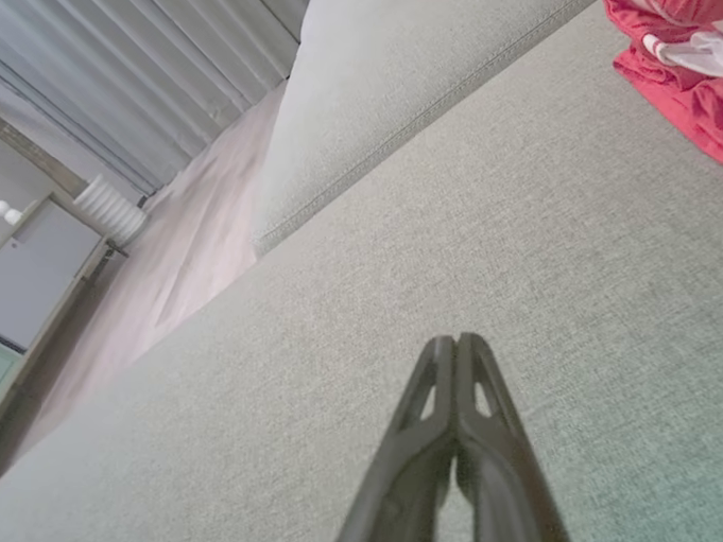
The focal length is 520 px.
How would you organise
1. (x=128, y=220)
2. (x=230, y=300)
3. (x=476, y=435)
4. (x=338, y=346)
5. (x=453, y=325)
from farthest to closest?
(x=128, y=220)
(x=230, y=300)
(x=338, y=346)
(x=453, y=325)
(x=476, y=435)

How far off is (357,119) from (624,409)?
541 mm

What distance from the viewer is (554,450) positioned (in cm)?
15.7

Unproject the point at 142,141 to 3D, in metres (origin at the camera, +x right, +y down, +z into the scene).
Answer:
(-1.479, -0.882, 3.948)

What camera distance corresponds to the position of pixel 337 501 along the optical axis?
20.5cm

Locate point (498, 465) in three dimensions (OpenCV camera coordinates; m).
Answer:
(0.018, 0.026, 0.067)

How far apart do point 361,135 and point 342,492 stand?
47.7 cm

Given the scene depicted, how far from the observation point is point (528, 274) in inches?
8.33

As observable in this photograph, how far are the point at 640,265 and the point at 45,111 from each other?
4.371 m

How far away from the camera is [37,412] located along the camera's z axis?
2.275m

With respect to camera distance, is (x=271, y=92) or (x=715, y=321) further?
(x=271, y=92)

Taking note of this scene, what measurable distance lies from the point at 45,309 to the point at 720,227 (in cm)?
286.6

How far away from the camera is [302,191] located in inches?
25.50

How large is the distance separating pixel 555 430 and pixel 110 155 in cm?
430.7

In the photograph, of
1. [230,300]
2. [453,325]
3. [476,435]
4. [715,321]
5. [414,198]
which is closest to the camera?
[476,435]

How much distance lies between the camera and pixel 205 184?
121.39 inches

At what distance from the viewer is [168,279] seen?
226.5cm

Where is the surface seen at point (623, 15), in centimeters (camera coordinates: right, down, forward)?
(12.8, -12.7, 24.8)

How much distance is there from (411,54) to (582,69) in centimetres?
36.1

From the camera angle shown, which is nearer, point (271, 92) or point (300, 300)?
point (300, 300)

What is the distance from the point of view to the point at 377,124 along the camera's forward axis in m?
0.607

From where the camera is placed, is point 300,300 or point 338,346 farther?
point 300,300

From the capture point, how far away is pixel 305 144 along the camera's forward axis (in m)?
0.700
